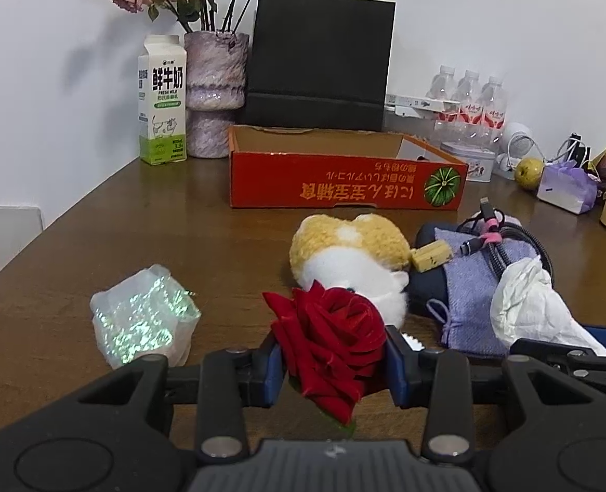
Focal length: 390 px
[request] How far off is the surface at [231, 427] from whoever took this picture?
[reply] About 2.7 in.
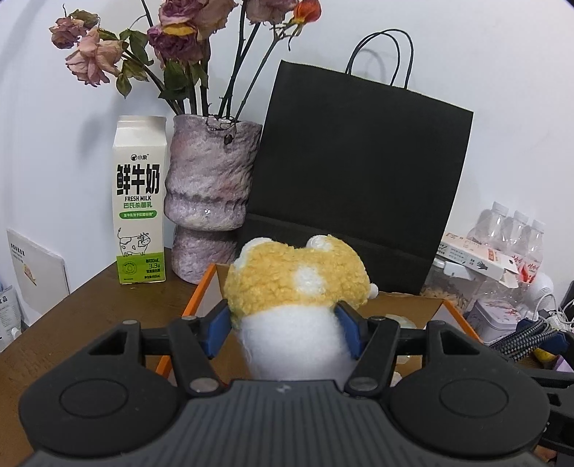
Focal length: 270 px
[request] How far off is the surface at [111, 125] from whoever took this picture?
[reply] About 17.6 in.
